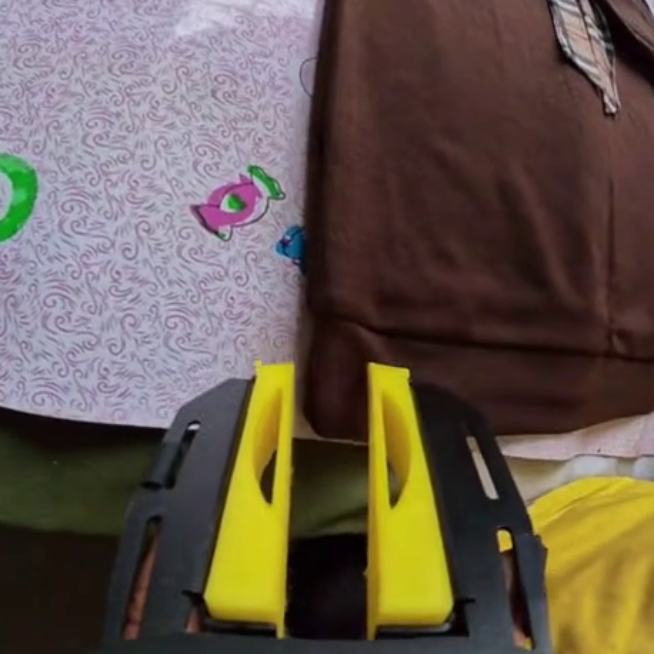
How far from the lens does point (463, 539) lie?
68mm

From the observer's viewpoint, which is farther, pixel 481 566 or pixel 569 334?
pixel 569 334

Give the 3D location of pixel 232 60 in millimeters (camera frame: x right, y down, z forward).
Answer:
(-48, -143, 186)

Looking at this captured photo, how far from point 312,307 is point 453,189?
111mm

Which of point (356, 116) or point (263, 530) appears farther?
point (356, 116)

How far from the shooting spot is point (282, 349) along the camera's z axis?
206mm

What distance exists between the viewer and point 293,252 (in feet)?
0.69

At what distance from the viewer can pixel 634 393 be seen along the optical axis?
342 mm

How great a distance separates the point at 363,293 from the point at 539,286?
13.1 centimetres

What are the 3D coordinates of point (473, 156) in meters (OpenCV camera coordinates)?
(0.090, -0.106, 0.229)

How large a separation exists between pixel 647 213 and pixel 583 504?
0.29 metres

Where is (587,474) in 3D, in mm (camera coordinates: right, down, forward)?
(258, 137, 328)

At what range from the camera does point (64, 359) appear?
151 millimetres

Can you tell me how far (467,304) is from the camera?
240 mm

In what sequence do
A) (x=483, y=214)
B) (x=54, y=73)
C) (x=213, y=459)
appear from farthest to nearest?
(x=483, y=214) > (x=54, y=73) > (x=213, y=459)

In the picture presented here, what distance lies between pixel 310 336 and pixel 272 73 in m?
0.15

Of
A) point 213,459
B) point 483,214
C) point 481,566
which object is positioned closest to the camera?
point 481,566

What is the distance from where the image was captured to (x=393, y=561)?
0.210 feet

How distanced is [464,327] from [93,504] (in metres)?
0.24

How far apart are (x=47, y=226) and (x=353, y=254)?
0.490 feet

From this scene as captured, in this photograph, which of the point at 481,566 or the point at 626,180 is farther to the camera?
the point at 626,180

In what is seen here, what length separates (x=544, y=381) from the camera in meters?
0.27

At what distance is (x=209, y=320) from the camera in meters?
0.19
